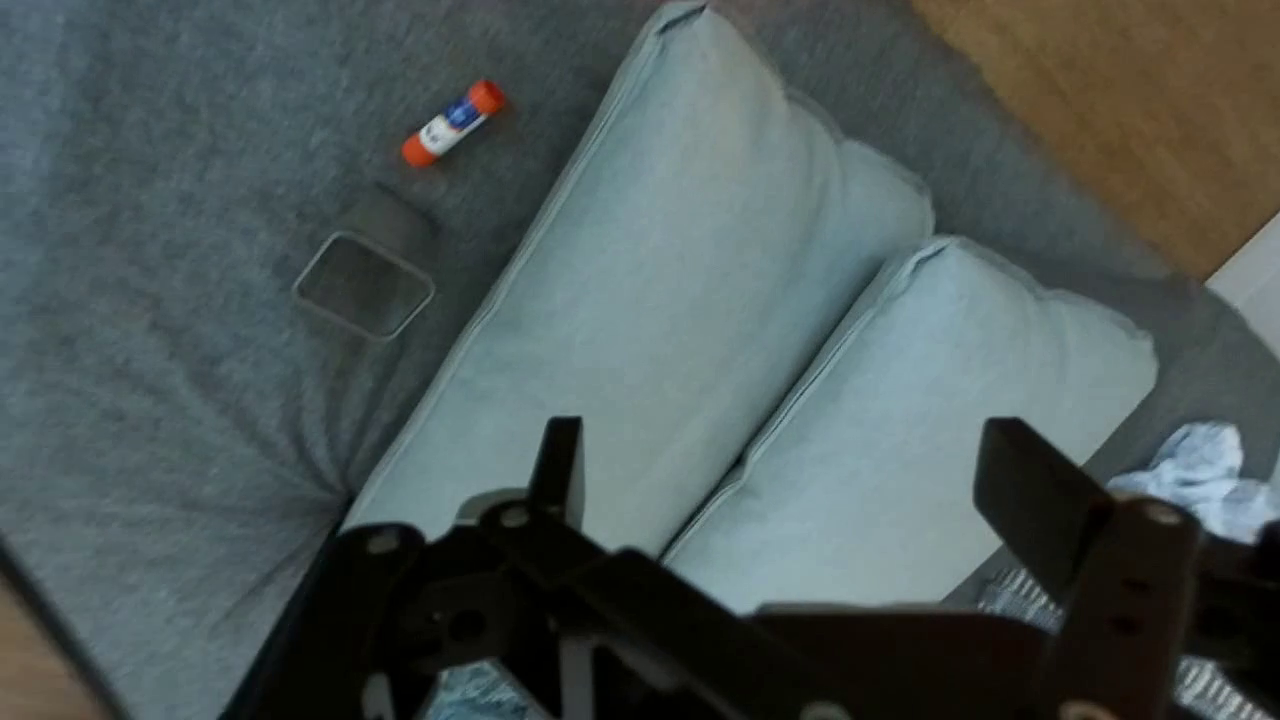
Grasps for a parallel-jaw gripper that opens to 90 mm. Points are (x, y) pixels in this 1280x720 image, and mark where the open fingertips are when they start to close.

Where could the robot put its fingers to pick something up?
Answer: [[432, 100], [471, 144]]

